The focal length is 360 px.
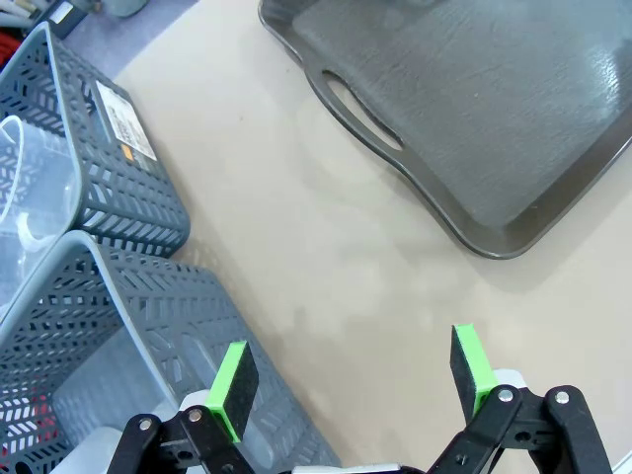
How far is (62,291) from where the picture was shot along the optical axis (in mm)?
181

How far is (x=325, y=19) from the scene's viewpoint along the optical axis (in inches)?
10.58

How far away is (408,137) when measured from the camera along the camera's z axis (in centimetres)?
24.3

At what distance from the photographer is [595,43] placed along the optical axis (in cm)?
20.9

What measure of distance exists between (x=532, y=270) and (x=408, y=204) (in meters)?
0.101

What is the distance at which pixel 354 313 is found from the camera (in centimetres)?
24.6

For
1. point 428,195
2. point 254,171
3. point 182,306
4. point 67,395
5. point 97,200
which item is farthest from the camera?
point 67,395

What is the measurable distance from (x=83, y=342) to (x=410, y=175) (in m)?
0.296

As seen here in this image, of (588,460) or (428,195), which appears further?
(428,195)

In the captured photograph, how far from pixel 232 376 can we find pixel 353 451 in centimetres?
17.0

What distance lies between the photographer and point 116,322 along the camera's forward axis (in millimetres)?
268

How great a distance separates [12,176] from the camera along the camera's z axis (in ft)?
0.786

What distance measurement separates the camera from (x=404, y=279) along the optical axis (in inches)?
9.45

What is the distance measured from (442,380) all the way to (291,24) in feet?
1.022

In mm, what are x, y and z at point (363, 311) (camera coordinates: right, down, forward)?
(31, 48, 244)

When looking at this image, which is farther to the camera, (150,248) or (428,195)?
(150,248)

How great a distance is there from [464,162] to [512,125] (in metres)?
0.049

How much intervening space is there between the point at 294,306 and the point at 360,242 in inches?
2.60

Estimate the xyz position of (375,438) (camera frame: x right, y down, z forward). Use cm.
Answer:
(4.1, 14.3, 23.3)

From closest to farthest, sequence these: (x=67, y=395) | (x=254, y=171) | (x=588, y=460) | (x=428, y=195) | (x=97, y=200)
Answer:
1. (x=588, y=460)
2. (x=97, y=200)
3. (x=428, y=195)
4. (x=254, y=171)
5. (x=67, y=395)

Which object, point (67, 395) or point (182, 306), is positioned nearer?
point (182, 306)

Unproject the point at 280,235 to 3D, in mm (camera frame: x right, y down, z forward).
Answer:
(-28, -5, 264)

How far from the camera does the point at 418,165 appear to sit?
0.230 meters
